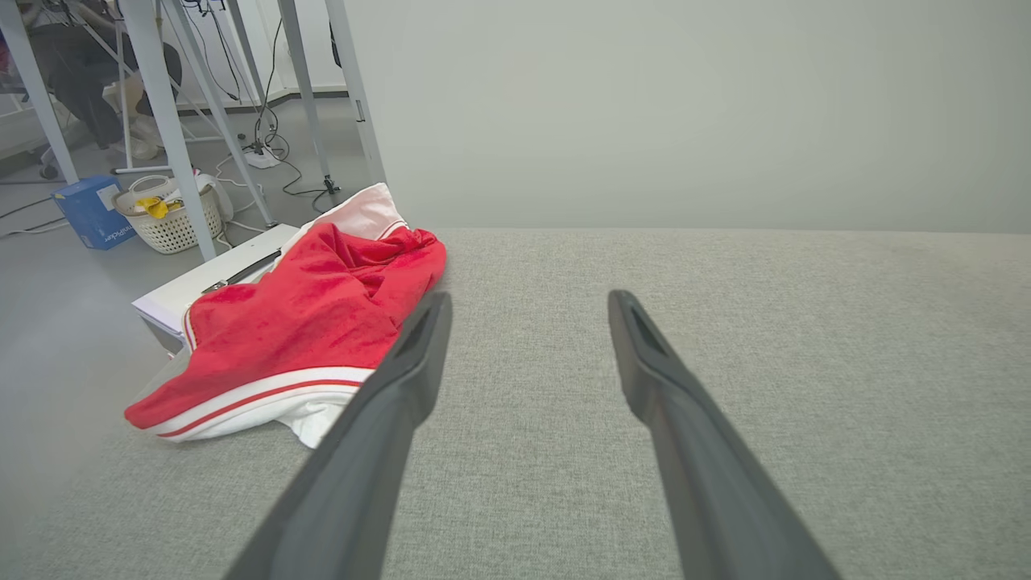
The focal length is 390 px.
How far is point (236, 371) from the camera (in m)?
0.227
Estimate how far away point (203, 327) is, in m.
0.267
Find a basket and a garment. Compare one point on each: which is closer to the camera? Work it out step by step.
Basket: pixel (166, 232), depth ≈ 99.1 cm
Garment: pixel (291, 335), depth ≈ 23.6 cm
Compare the depths: 23.6 < 99.1
Closer to the camera: garment
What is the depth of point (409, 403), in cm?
7.9
